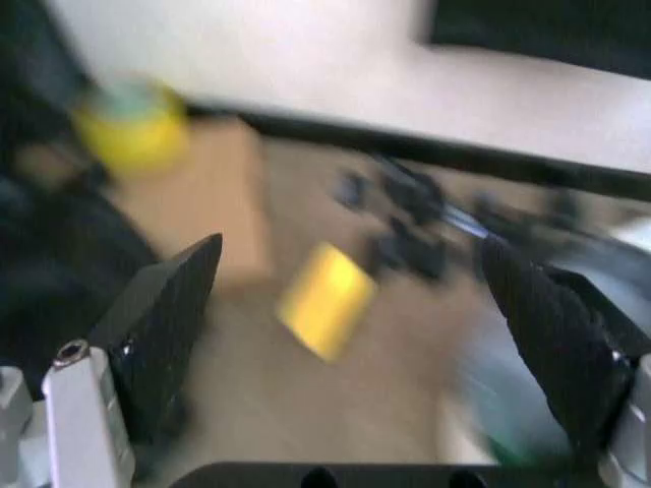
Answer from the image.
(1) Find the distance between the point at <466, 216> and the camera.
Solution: I'd estimate 53.0 centimetres.
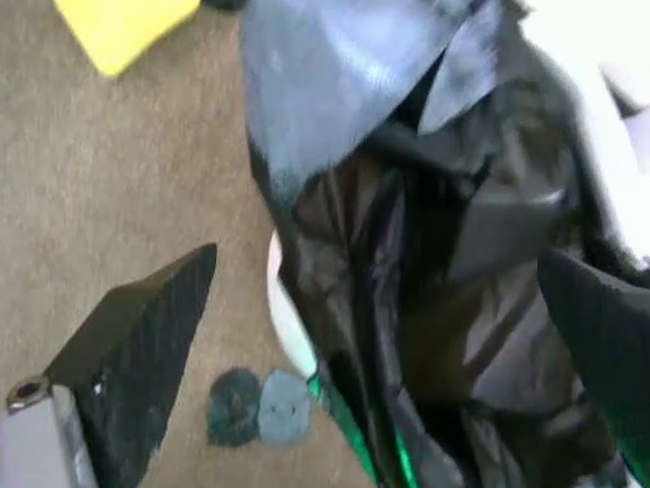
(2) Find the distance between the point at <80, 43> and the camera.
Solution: I'd estimate 37.6 centimetres.
